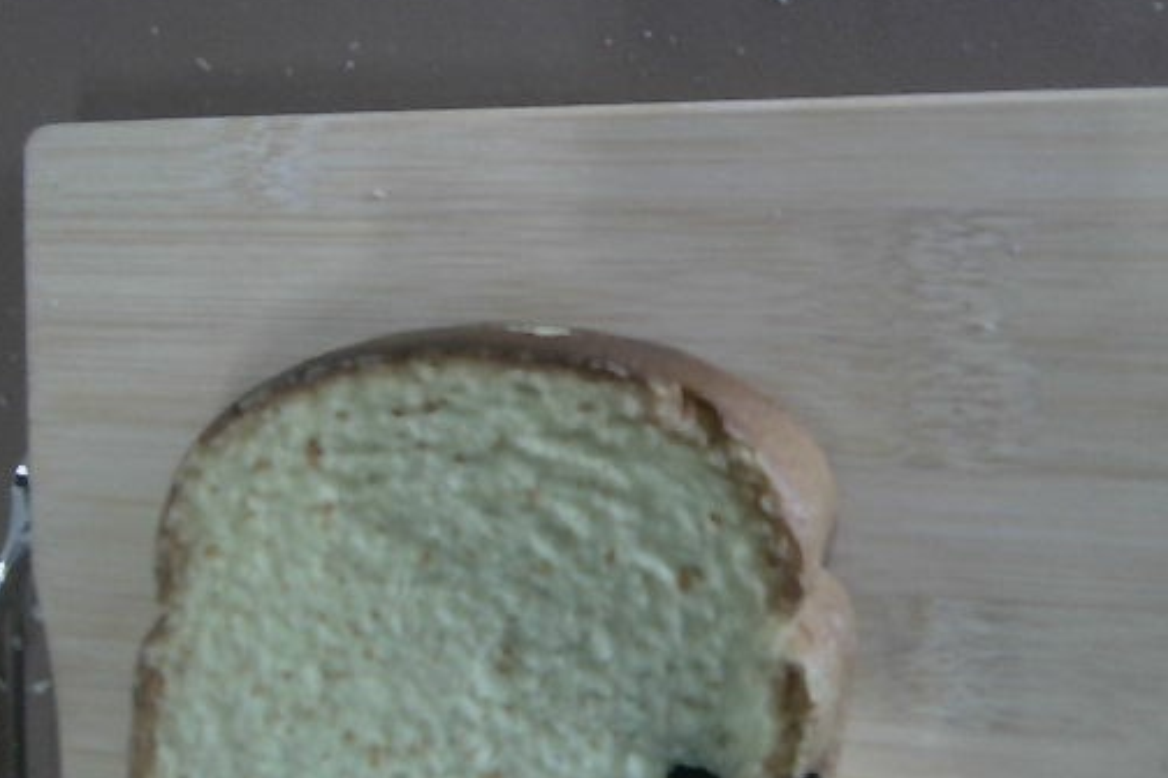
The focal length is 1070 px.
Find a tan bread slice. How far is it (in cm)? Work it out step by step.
Location: (464, 610)
Edge pixels: (156, 570), (828, 570)
Size in the image = 828 - 156 = 672 px
Actual size: about 10.5 cm
Depth = focal length * actual size / size in the image = 1070 * 10.5 / 672 = 16.7 cm
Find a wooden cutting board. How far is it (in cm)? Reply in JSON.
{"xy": [1069, 401], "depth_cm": 15.3}
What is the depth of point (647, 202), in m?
0.17
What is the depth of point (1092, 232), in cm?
15.2
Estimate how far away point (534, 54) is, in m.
0.19
